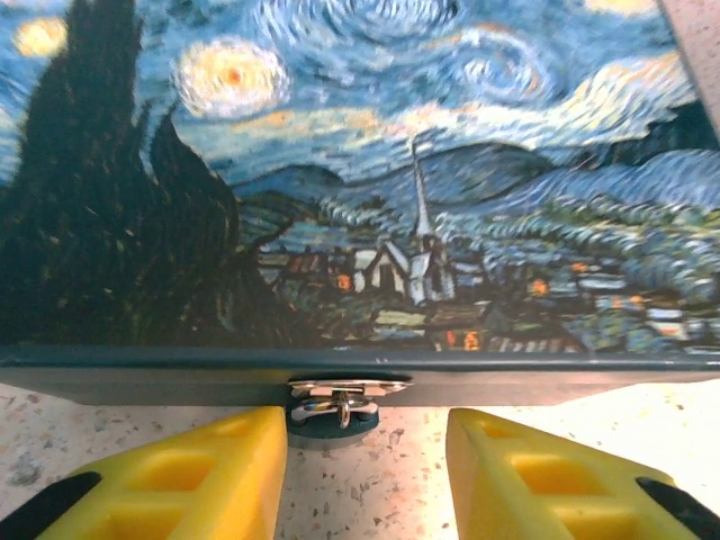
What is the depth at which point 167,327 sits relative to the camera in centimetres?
6.9

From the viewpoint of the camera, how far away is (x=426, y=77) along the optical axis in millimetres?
96

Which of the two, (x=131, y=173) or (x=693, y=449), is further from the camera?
(x=693, y=449)

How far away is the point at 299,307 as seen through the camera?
7.3 centimetres

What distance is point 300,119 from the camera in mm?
88

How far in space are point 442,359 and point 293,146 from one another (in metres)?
0.049

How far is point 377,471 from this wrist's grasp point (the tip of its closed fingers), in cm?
4.8

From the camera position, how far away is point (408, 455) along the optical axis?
135 mm

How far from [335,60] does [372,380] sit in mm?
68

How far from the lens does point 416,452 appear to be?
136 millimetres

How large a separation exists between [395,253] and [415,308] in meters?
0.011

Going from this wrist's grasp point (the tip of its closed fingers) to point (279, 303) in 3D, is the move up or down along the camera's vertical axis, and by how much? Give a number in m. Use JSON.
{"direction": "up", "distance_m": 0.029}

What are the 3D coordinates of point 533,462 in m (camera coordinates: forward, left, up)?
(0.069, -0.028, -0.031)

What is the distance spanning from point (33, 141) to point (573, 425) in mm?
165

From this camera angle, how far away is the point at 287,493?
12.7cm

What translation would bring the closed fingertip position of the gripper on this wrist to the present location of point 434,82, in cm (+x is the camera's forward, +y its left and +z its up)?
(0.2, -1.5, 7.5)

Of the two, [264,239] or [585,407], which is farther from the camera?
[585,407]

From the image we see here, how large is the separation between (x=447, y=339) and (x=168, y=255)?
4.9 centimetres

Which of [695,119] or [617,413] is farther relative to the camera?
[617,413]

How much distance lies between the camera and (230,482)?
0.062m

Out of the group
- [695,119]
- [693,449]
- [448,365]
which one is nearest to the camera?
[448,365]

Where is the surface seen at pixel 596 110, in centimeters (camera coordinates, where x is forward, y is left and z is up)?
(9.9, -5.4, 3.6)

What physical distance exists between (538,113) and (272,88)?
58 mm

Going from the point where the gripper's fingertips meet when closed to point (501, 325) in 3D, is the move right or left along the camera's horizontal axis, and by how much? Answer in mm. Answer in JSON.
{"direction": "right", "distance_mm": 23}

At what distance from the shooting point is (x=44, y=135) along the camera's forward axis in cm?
8.1

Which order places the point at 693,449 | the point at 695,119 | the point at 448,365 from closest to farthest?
the point at 448,365
the point at 695,119
the point at 693,449

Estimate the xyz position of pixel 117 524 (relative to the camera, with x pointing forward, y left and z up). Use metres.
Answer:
(0.058, 0.033, -0.034)
